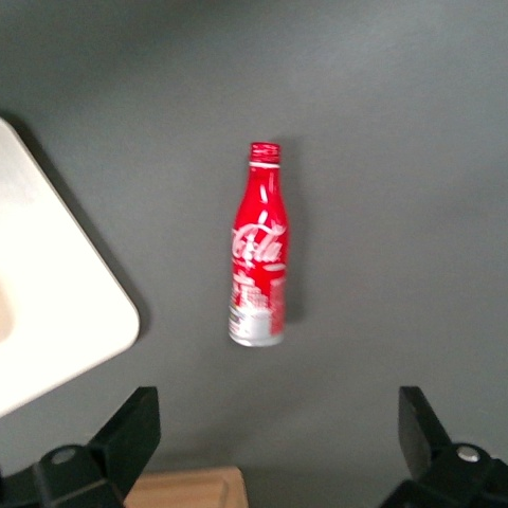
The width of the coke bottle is 5 cm.
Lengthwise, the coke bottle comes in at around 19 cm.
